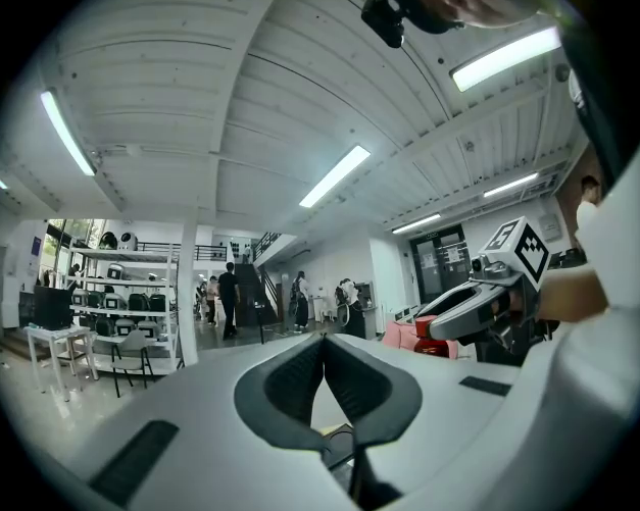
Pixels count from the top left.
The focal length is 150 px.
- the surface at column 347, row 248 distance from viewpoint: 165.3 in
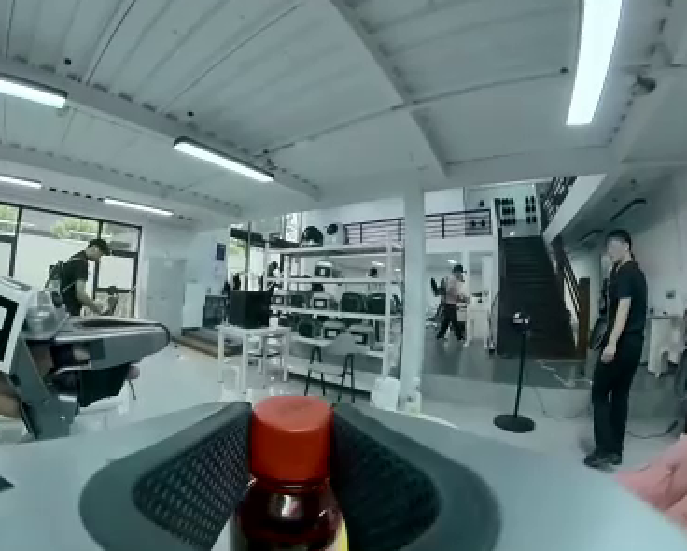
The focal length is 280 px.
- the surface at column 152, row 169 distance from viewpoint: 132.8 in
